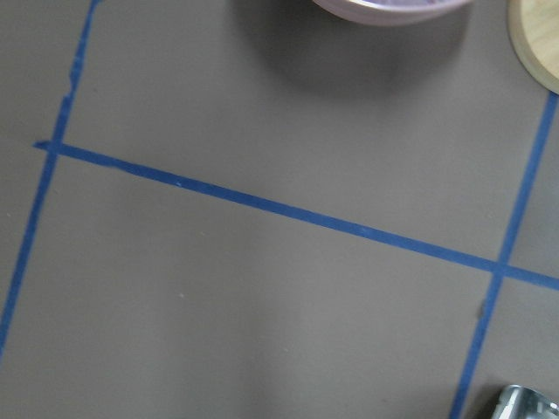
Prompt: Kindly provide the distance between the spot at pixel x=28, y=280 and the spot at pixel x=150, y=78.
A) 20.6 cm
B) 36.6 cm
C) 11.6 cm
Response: A

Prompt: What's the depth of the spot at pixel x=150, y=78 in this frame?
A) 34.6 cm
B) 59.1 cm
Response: A

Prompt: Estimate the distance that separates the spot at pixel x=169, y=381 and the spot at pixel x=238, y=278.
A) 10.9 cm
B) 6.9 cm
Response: A

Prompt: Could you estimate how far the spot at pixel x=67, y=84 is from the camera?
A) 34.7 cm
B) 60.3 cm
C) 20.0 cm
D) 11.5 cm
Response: A

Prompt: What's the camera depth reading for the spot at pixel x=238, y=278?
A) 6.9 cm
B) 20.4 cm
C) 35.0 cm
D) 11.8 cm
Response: C

